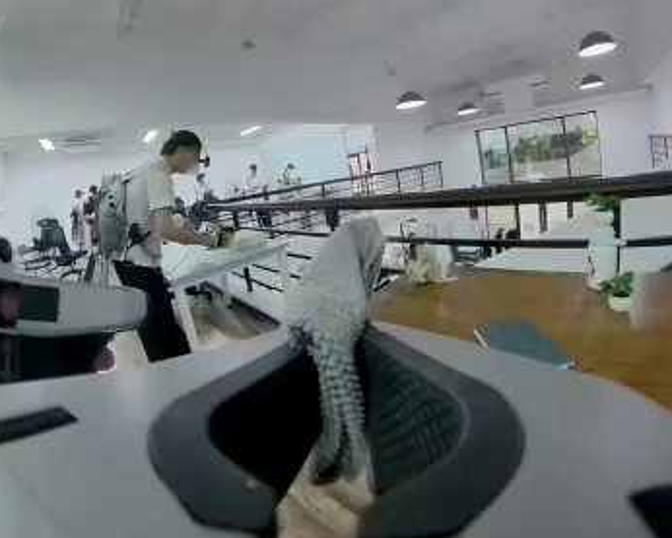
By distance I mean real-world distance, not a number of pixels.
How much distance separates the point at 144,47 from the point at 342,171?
12.949 feet

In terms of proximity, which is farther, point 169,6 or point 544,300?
point 169,6

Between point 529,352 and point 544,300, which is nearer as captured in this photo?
point 529,352

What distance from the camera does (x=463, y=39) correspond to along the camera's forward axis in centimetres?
341.6

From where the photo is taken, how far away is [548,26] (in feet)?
9.273

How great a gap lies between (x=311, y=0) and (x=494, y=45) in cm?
314.4

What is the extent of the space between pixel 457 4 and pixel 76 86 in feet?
16.658

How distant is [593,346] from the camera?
1.691 ft

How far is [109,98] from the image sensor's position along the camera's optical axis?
2706 mm

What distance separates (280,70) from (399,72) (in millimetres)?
2315

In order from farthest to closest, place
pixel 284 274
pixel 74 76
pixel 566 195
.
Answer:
pixel 74 76 > pixel 284 274 > pixel 566 195

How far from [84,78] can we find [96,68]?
0.193 m

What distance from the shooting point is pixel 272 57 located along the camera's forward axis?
10.843 feet

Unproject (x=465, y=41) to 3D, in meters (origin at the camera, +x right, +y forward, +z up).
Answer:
(2.111, 3.469, 3.469)

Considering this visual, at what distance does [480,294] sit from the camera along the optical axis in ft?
2.843

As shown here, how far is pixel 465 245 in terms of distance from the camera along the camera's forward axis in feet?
3.945

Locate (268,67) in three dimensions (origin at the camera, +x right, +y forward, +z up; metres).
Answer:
(-0.978, 3.376, 2.751)

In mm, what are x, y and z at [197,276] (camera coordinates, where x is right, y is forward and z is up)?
(-785, 1629, -71)

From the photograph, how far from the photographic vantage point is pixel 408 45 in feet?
11.799

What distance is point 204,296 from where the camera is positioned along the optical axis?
323.7 cm

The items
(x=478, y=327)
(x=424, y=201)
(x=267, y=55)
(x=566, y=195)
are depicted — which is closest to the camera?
(x=478, y=327)

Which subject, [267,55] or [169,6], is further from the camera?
[267,55]

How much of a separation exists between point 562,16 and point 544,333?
5.013m
